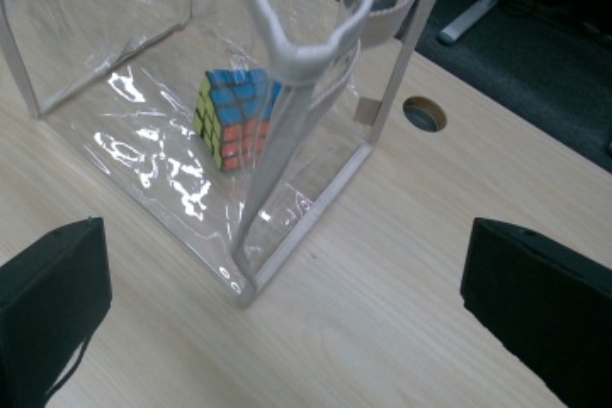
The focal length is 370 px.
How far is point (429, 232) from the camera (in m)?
0.325
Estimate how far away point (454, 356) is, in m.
0.277
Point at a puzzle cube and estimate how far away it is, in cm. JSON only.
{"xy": [237, 101], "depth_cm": 28.4}
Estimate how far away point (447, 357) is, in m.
0.276
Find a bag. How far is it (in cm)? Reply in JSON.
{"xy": [204, 113], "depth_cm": 30.7}
